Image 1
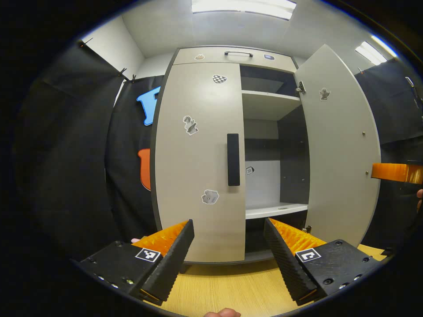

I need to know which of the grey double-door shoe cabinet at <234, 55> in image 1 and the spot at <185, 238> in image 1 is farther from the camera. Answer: the grey double-door shoe cabinet at <234, 55> in image 1
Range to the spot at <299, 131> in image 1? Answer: 45.2 cm
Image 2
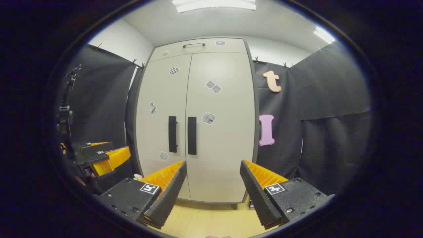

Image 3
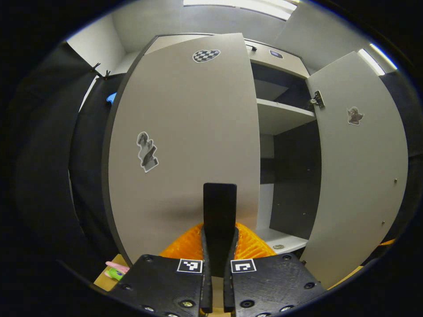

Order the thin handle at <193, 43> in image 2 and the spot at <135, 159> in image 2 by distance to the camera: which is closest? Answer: the thin handle at <193, 43> in image 2
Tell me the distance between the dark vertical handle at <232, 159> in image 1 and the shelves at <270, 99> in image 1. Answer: 29.3 cm
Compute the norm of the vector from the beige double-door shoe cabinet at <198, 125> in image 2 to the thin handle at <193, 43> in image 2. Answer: 46.2 cm
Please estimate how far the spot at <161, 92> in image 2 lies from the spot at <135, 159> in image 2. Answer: 114.5 cm
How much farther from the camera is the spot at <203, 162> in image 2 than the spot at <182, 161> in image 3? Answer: 17.2 cm
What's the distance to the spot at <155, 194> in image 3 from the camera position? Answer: 18.8 cm
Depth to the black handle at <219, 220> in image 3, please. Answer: 11.7 cm
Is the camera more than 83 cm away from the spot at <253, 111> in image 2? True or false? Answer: false
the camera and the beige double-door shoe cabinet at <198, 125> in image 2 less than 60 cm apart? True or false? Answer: true
